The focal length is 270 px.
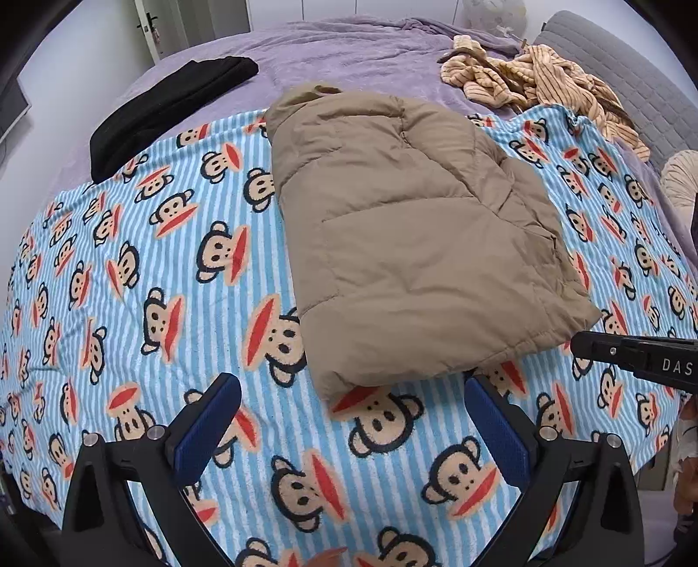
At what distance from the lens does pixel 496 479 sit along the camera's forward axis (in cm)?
19.1

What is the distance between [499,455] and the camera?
7.3cm

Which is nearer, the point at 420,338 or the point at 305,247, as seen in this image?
the point at 420,338

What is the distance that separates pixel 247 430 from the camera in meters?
0.216

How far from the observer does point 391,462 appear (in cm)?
20.7

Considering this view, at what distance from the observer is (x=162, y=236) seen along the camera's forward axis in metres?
0.286

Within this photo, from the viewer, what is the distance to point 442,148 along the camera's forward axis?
214 mm

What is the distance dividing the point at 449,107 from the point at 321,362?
601 millimetres

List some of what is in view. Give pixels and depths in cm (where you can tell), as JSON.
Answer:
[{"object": "tan puffer jacket", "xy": [410, 244], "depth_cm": 17.8}, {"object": "black garment", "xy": [170, 109], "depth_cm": 37.9}, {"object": "blue striped monkey-print blanket", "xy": [144, 279], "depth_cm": 26.2}, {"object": "crumpled tan striped garment", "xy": [537, 87]}, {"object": "purple bedspread", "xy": [349, 52]}, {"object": "grey headboard", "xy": [620, 74]}]

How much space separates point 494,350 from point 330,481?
17.8 centimetres

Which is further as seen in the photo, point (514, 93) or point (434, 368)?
point (514, 93)

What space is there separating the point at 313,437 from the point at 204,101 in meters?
0.690

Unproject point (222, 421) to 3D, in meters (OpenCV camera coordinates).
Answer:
(-0.053, 0.051, 0.093)

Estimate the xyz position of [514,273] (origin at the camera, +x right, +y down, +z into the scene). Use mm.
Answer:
(121, -17, 173)

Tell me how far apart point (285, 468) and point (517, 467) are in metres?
0.208

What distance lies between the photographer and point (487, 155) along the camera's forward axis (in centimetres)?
22.6

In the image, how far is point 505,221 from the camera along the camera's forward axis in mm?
195
